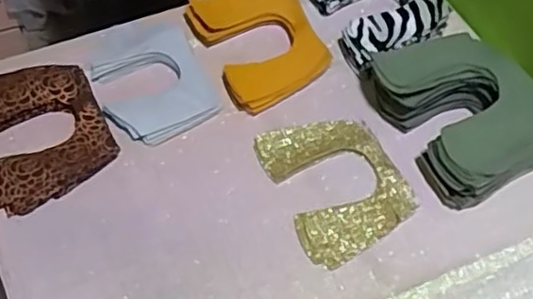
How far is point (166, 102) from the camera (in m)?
0.718
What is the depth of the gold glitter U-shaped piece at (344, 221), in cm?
66.9
